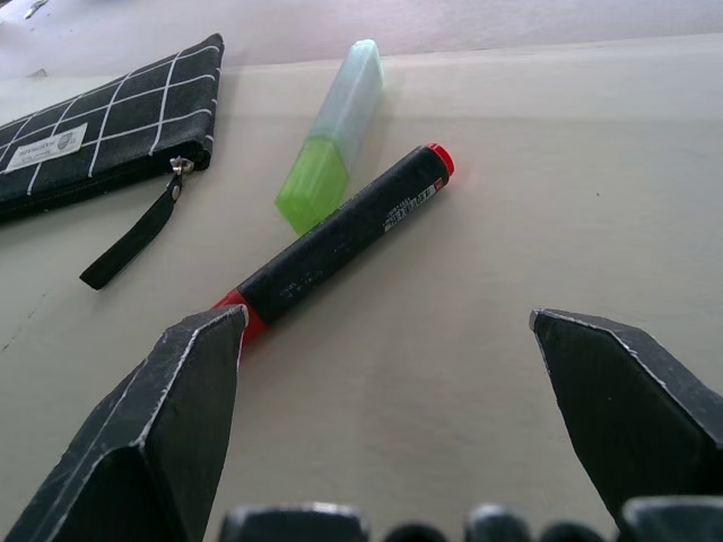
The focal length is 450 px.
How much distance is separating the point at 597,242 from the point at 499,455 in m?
0.08

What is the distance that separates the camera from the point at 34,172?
0.26m

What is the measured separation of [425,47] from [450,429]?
198mm

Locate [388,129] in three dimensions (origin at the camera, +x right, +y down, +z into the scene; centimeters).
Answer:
(1.4, -6.4, 20.3)

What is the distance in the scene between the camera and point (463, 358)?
0.428 feet

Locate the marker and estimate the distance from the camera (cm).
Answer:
(338,243), 15.9 cm

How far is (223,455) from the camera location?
0.08 metres

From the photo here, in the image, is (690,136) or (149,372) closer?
(149,372)

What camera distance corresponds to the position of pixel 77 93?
1.166ft

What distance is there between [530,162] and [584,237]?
1.60 inches

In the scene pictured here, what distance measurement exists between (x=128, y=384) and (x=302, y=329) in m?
0.09

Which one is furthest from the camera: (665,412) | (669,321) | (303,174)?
(303,174)

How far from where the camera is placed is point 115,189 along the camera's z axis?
0.25 meters

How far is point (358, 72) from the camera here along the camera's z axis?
0.20m

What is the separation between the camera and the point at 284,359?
0.489ft

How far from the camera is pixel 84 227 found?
23.4 cm

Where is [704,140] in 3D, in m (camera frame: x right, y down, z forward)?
(0.122, -0.045, 0.155)

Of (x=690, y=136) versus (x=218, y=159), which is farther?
(x=218, y=159)
